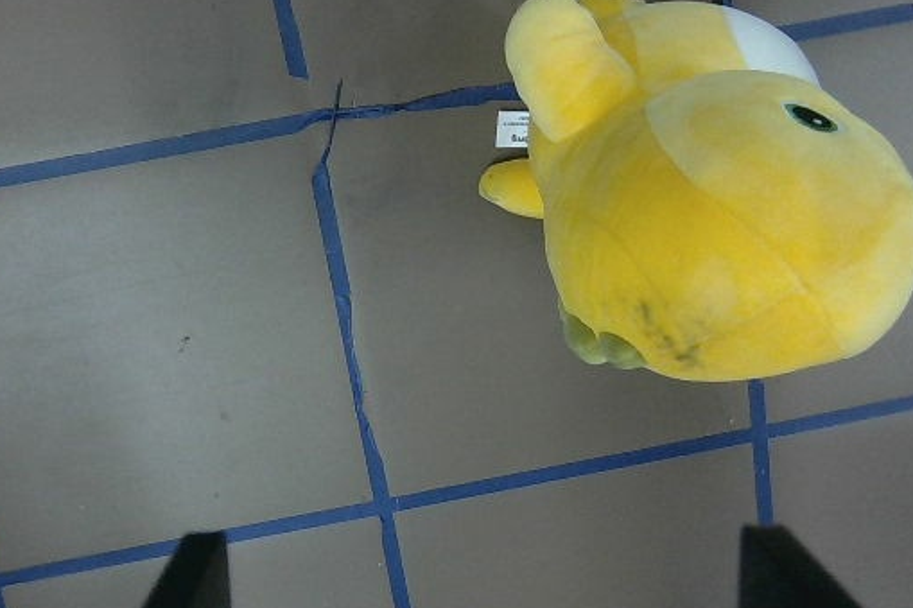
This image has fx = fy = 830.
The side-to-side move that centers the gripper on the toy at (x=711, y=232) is 8.0 cm to the right.
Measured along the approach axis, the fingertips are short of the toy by 10.5 cm.
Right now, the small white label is 32.5 cm from the gripper tips.
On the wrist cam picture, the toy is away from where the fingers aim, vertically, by 5.3 cm up.
